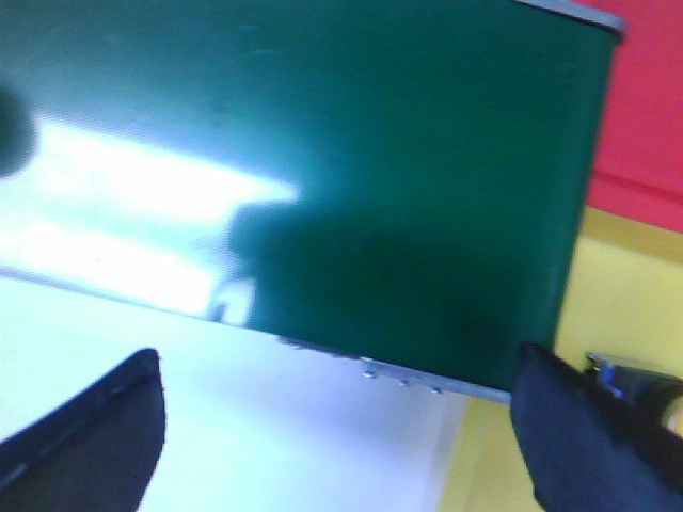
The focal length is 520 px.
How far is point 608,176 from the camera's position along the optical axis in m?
0.266

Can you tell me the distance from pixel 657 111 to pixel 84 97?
0.909ft

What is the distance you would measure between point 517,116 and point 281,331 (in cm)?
12.3

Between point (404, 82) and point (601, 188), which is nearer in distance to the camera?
point (404, 82)

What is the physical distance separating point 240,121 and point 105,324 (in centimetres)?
13.2

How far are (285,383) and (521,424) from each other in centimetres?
17.2

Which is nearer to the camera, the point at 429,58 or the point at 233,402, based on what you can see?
the point at 429,58

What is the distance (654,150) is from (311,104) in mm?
197

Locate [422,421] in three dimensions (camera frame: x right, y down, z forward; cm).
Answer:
(4.4, 9.2, 27.4)

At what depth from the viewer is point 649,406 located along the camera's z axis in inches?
8.94

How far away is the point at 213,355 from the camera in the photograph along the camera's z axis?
0.264 meters

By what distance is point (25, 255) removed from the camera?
7.43 inches

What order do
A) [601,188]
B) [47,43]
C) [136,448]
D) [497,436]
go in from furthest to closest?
[497,436] → [601,188] → [47,43] → [136,448]

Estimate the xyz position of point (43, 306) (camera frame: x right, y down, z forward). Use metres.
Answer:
(-0.142, 0.030, 0.255)

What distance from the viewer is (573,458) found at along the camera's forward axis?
91 millimetres

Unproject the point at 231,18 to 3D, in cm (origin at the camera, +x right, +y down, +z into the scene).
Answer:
(-3.9, -8.2, 19.2)

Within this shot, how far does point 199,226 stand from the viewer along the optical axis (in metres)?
0.195

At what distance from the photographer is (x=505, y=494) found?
10.94 inches

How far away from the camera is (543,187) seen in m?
0.208

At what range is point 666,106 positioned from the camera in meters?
0.283

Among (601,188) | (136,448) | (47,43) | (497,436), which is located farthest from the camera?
(497,436)

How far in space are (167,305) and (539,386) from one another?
13.7 centimetres

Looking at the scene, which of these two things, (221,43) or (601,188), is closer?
(221,43)
